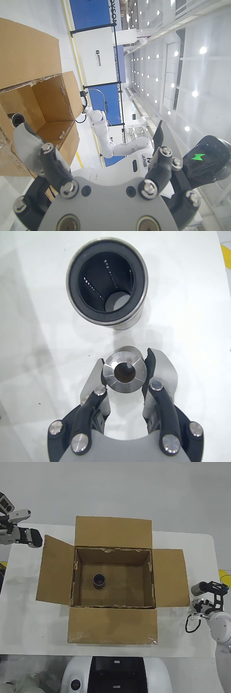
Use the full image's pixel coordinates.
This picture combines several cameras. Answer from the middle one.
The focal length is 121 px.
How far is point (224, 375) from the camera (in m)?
0.146
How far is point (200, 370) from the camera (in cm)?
14.7
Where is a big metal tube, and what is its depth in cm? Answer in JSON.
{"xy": [107, 281], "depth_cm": 10.6}
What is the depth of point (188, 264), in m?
0.124
